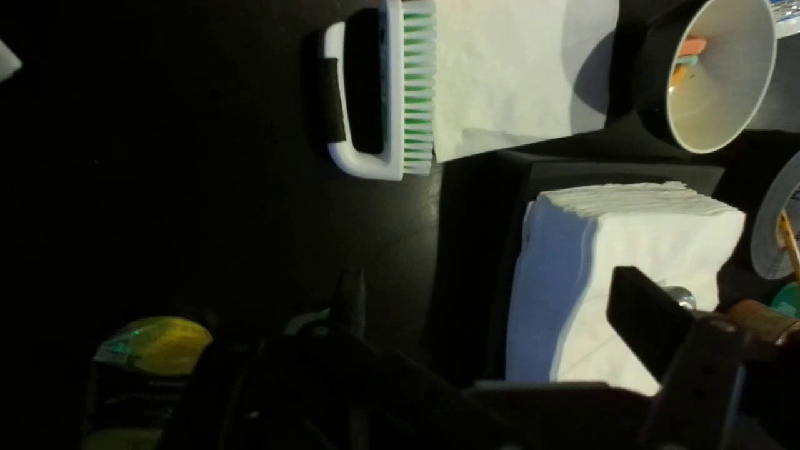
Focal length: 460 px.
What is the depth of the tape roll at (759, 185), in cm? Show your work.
Real span ≈ 14.5 cm
Opposite edges: (757, 133), (757, 274)
Span in pixels = 274 − 133 = 141 px
Depth = focal length × real span ÷ span in pixels = 460 × 14.5 ÷ 141 = 47.3 cm
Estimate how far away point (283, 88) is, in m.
0.269
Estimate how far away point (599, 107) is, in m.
0.373
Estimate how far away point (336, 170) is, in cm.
29.8
